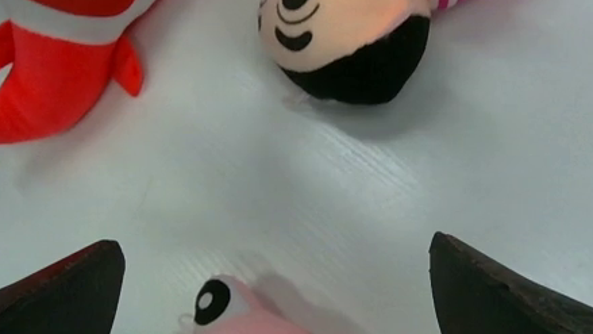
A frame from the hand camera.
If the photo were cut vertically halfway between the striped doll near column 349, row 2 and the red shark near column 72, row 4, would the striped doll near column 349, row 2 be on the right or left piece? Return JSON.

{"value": "right"}

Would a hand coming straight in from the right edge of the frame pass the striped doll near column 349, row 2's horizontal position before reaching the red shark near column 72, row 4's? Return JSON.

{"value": "yes"}

